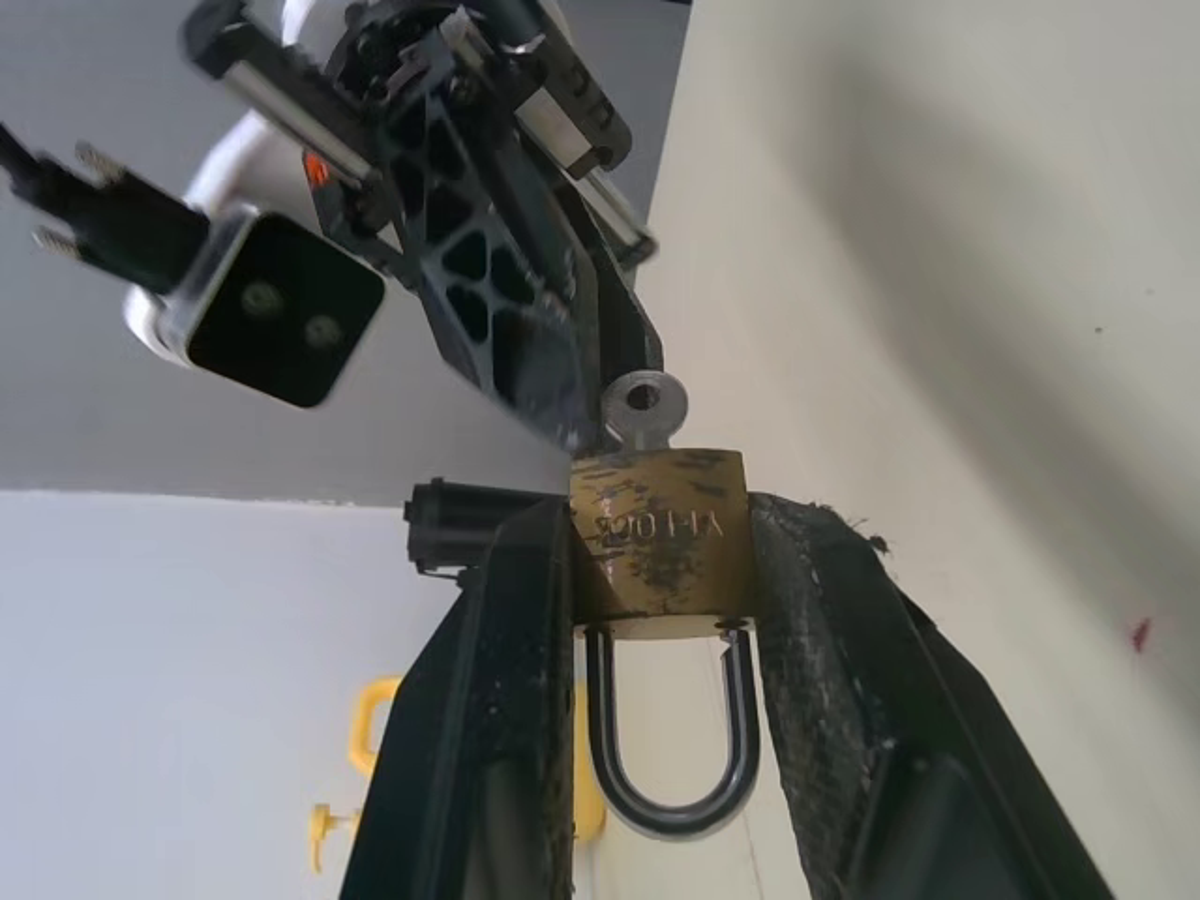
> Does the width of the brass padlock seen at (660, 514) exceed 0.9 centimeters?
Yes
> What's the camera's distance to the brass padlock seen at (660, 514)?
The range from the camera to the brass padlock seen at (660, 514) is 3.6 inches.
